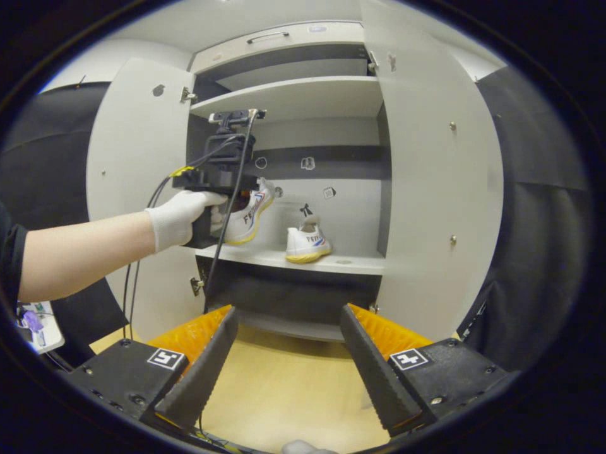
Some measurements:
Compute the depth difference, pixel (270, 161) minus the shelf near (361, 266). Approximately 9.9 inches
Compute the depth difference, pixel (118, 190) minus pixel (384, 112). Approximately -6.1 inches
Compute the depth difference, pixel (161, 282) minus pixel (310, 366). Approximately -2.4 inches
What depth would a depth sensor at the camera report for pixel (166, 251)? Approximately 15.1 inches
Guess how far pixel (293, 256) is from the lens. Approximately 16.4 inches
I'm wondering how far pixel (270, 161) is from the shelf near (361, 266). Approximately 18.8 inches
